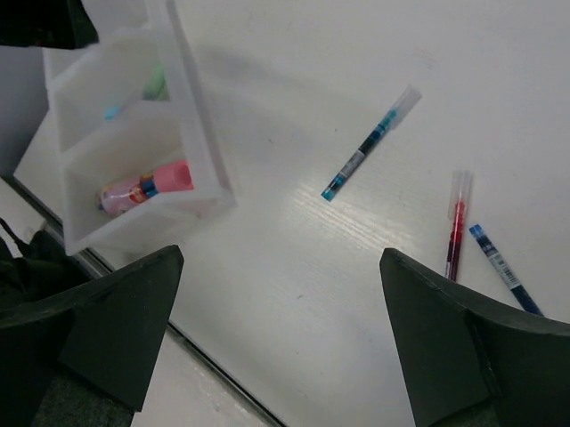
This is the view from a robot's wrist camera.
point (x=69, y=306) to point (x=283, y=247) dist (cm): 29.0
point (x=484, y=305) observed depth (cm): 8.4
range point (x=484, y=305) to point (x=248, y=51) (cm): 43.9
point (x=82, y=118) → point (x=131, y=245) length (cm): 20.2
